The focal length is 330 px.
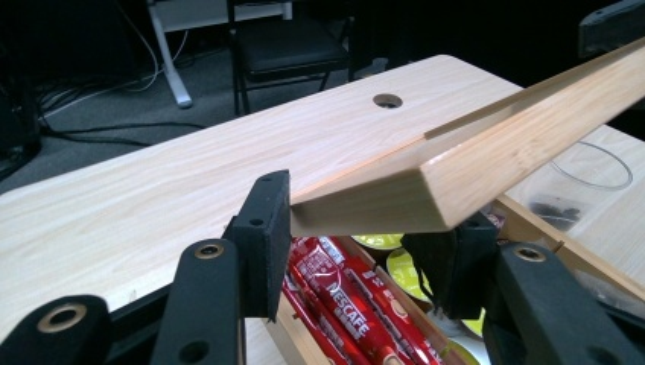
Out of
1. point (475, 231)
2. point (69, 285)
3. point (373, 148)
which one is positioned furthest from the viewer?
point (373, 148)

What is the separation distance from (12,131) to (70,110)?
40.0 centimetres

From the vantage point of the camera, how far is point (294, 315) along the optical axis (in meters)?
0.21

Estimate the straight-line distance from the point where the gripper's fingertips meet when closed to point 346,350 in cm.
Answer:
13.3

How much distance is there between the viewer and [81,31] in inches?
57.68

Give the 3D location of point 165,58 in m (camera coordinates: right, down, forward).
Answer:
(-0.860, -0.678, 1.792)

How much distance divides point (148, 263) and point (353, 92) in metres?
0.42

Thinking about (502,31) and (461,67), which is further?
(502,31)

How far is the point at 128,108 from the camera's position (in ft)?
5.41

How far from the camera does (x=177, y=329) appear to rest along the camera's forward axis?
5.1 cm

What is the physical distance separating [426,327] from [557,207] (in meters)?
0.22

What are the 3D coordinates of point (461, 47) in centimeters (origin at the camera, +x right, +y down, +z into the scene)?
(60.9, -59.1, 143.8)

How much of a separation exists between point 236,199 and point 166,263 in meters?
0.10

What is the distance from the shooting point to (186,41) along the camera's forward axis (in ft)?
6.79

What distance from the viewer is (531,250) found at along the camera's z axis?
0.234 ft

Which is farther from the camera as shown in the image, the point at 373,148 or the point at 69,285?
the point at 373,148

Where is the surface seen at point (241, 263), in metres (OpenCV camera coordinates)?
(-0.018, 0.018, 0.074)

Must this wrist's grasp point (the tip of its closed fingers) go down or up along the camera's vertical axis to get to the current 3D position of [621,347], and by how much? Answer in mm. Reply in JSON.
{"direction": "down", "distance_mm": 16}

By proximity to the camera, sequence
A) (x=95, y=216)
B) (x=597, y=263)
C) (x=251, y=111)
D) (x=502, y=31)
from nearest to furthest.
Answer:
1. (x=597, y=263)
2. (x=95, y=216)
3. (x=502, y=31)
4. (x=251, y=111)

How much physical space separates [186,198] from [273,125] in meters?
0.18

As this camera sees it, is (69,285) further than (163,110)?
No

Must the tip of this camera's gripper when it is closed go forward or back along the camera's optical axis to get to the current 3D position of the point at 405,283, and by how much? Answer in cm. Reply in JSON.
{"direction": "forward", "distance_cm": 11.8}

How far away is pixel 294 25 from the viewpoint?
4.552 feet

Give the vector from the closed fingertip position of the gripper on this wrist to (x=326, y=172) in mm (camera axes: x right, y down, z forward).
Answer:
(-5, -20, 312)

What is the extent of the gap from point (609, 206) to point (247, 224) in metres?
0.48

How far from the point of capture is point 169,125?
1.56m

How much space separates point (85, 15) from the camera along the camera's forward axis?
1.41 meters
